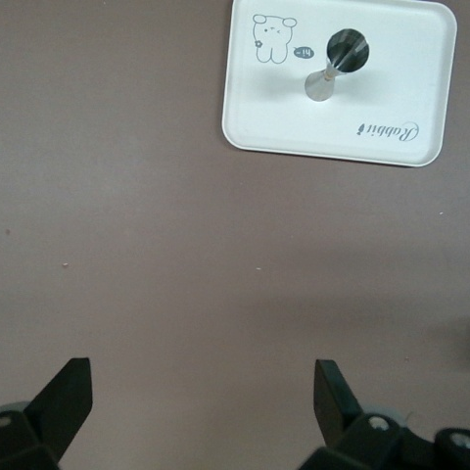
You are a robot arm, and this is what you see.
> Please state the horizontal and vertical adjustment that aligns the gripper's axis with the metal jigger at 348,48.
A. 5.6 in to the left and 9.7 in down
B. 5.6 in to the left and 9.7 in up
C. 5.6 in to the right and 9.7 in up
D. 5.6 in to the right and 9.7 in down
C.
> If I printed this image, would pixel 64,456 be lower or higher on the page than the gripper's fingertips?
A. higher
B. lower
B.
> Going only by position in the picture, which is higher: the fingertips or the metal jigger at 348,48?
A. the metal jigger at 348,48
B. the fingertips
A.
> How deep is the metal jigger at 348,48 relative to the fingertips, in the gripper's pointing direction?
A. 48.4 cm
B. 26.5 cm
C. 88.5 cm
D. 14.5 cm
B.
